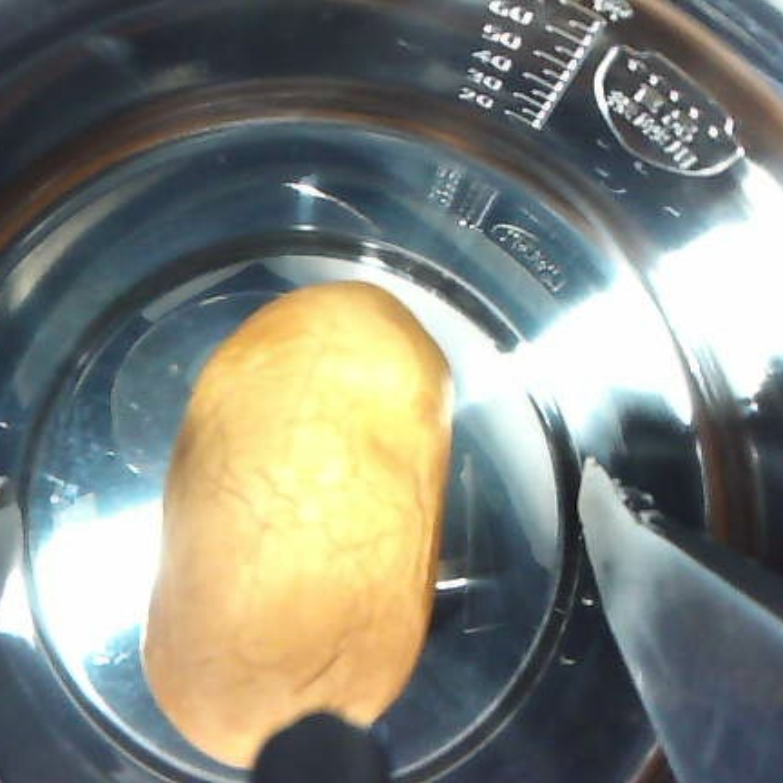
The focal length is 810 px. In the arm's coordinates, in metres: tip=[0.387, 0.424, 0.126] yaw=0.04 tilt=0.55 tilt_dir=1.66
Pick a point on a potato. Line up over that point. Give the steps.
Potato: pixel (303, 521)
Going straight down, the gripper lands at: (307, 503)
Offset right in the image ≈ -0.001 m
Offset up in the image ≈ -0.002 m
Image right, in the arm's axes = (cos(yaw), sin(yaw)) = (cos(0.04), sin(0.04)) = (0.999, 0.040)
Image up, in the arm's axes = (-sin(yaw), cos(yaw)) = (-0.040, 0.999)
Move = offset right · image right + offset up · image up = -0.001 · (0.999, 0.040) + (-0.002) · (-0.040, 0.999) = (-0.001, -0.002) m
Target = tip + move = (0.387, 0.424) + (-0.001, -0.002) = (0.386, 0.422) m
Length of the move = √((-0.001)² + (-0.002)²) = 0.002 m
Lined up to begin with (within 0.02 m)? 0.002 < 0.02, so yes
